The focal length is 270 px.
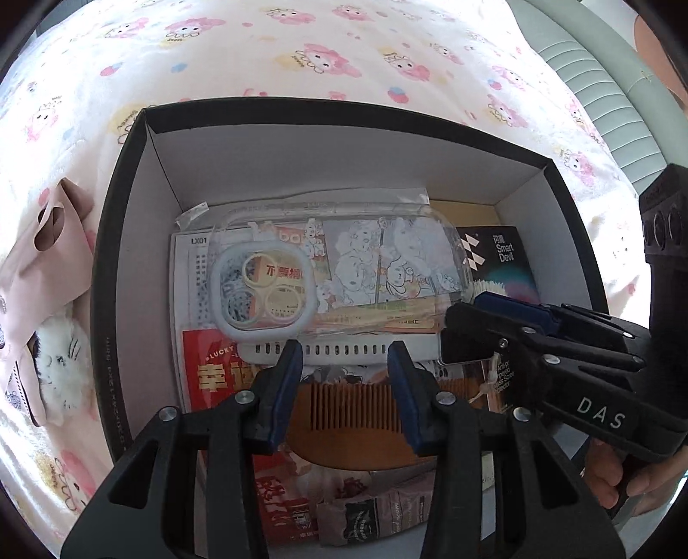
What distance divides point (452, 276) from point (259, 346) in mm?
128

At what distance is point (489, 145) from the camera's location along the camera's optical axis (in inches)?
5.58

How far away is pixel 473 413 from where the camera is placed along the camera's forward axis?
67 mm

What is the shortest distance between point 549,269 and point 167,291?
29.5 cm

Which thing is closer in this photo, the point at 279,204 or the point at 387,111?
the point at 387,111

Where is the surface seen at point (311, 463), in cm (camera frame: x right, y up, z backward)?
(-1.6, -9.6, -11.4)

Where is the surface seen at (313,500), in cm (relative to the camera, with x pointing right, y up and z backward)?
(-1.6, -11.9, -10.6)

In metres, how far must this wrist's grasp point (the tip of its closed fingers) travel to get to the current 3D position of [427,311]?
0.06

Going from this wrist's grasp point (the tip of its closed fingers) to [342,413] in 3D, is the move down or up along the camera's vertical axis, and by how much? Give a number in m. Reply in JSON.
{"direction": "down", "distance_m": 0.032}

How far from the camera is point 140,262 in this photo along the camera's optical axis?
90 mm

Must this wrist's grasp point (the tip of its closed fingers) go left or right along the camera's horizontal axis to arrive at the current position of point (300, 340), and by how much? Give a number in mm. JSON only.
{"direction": "left", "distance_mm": 21}

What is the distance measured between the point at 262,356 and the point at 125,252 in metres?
0.08

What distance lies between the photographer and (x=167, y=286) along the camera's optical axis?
0.12 m

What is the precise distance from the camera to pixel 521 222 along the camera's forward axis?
0.21 m

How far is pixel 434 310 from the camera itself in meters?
0.16

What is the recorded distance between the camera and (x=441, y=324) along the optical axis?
154 mm

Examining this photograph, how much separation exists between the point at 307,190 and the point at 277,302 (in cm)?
7.7

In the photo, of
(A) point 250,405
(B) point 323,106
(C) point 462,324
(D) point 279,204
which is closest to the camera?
(A) point 250,405

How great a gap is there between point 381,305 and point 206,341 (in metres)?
0.10

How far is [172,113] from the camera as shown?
0.271 ft

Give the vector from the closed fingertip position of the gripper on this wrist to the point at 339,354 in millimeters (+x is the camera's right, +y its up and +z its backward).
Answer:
(-1, -4, -2)

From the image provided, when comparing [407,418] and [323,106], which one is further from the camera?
[323,106]

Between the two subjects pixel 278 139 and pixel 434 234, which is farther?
pixel 434 234

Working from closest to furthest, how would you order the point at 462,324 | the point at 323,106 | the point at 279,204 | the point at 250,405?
the point at 250,405 < the point at 323,106 < the point at 462,324 < the point at 279,204

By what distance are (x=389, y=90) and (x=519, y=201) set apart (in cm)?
20.2

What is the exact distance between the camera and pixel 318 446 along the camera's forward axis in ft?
0.37

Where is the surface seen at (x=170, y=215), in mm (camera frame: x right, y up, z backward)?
(-103, 39, -131)
